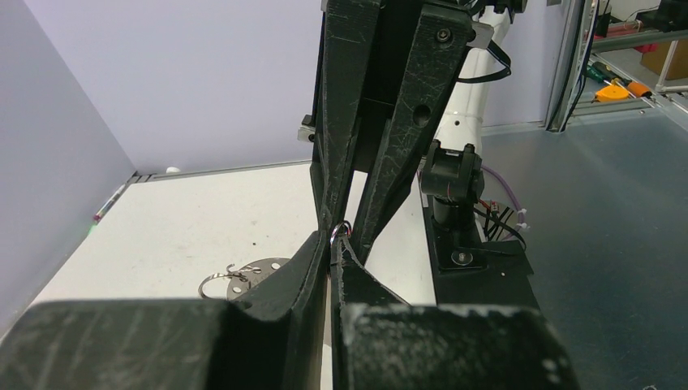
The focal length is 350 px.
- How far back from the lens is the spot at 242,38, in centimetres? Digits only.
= 71.6
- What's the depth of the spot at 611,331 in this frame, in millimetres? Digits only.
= 409
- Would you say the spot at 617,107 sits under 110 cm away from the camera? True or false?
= true
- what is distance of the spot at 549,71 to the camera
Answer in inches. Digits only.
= 27.2
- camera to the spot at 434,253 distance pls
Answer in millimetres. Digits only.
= 540
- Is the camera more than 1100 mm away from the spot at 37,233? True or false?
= false
